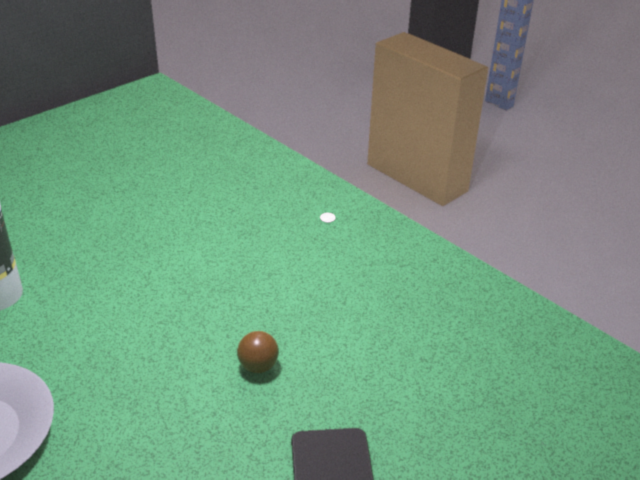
Now determine: pixel (402,131) or pixel (336,466), which is farther from the camera?
Pixel (402,131) is more distant.
camera to the ball at (257,351) distance pls
About 79.5 centimetres from the camera.
How far would I have to move to get from the ball at (257,351) to pixel (402,131) in a straight line?
About 183.8 centimetres apart.
How far does the camera sit from pixel (442,131)?
Around 241.6 centimetres.
How far does the camera sit from pixel (136,409)?
I'd estimate 78.1 centimetres.
Does the camera see pixel (374,103) from a shorter distance than pixel (123,103)? Answer yes or no.
No.
